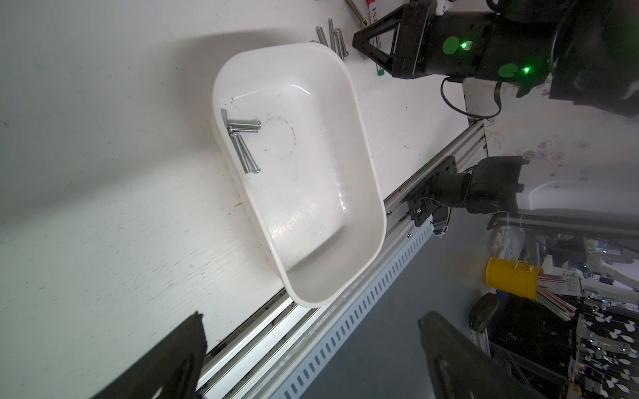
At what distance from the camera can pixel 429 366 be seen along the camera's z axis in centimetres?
9.1

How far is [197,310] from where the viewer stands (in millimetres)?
232

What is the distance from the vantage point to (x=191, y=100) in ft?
0.72

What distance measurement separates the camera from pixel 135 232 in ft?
0.66

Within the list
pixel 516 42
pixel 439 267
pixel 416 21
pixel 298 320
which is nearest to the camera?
pixel 516 42

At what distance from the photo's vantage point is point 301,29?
28.4 cm

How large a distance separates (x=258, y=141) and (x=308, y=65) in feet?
0.34

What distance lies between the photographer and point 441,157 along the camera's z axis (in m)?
0.51

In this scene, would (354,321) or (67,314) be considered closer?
(67,314)

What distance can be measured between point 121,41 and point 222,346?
0.29 metres

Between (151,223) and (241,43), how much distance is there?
7.74 inches

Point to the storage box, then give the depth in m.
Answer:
(359, 145), 0.283 m

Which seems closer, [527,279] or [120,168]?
[120,168]

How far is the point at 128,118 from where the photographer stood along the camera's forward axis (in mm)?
193

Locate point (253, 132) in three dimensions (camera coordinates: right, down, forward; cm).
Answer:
(-7.2, -6.9, 25.5)

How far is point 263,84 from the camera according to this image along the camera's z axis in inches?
10.17

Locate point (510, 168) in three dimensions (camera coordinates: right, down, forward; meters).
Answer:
(0.312, -0.044, 0.359)

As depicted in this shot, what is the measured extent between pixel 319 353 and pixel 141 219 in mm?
282
